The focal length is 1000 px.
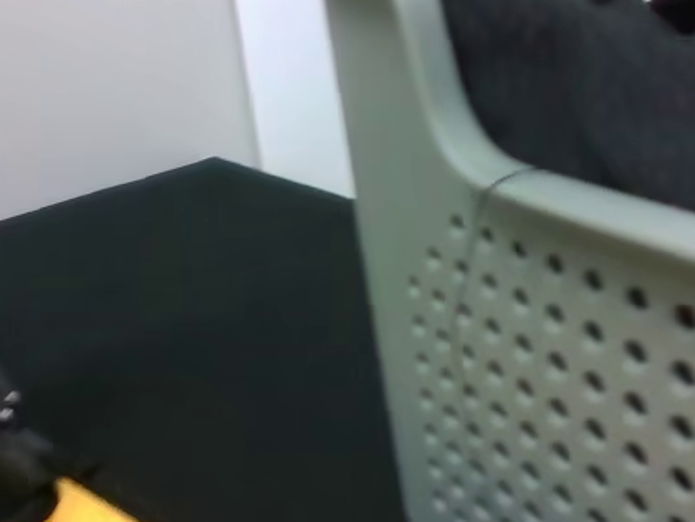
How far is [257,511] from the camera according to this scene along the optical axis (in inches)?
16.13

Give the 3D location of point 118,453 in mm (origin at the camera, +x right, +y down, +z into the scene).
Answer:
(-106, 89, 467)

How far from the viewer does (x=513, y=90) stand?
175mm

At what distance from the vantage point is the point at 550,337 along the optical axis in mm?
181

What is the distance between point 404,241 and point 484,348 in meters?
0.033

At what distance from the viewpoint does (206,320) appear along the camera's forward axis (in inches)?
23.16

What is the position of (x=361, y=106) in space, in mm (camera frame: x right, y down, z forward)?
(3, -34, 221)

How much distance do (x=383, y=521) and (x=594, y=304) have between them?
0.806 ft

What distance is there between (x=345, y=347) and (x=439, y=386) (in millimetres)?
308

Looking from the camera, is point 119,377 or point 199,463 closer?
point 199,463

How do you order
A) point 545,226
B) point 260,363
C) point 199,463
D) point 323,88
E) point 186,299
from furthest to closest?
point 323,88 > point 186,299 > point 260,363 > point 199,463 > point 545,226

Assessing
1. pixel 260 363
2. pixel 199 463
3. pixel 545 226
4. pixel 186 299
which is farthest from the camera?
pixel 186 299

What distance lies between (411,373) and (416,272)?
32mm

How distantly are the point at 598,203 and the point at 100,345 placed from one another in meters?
0.461

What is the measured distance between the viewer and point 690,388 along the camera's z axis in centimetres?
15.5

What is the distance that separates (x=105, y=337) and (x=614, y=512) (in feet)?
1.450

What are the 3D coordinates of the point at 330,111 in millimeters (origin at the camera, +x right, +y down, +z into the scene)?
(-13, -113, 762)

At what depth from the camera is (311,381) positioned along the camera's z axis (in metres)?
0.504

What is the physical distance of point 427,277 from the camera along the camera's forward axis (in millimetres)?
217

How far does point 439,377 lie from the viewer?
0.228 meters

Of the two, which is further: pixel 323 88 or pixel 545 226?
pixel 323 88

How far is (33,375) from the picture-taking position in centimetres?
54.8

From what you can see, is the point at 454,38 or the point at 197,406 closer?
the point at 454,38
